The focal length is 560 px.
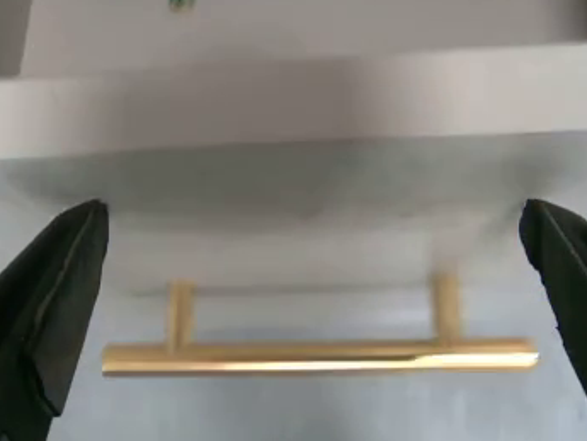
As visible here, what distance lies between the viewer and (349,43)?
1.042 feet

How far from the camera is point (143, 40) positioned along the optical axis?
32.1 centimetres

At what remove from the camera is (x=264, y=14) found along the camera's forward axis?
0.33 m

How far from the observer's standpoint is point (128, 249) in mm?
160

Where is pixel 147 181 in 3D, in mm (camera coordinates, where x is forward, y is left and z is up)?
(123, 33, 9)

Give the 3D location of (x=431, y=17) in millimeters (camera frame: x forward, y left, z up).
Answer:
(321, -79, 116)

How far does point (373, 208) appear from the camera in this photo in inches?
5.48

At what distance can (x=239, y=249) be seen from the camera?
0.16 m

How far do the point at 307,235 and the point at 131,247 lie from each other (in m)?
0.05

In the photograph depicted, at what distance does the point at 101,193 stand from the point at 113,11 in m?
0.24

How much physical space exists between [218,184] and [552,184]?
0.251ft

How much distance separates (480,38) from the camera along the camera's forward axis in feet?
1.03

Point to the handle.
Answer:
(320, 356)

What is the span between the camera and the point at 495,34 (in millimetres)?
314

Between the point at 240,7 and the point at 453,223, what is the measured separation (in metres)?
0.23
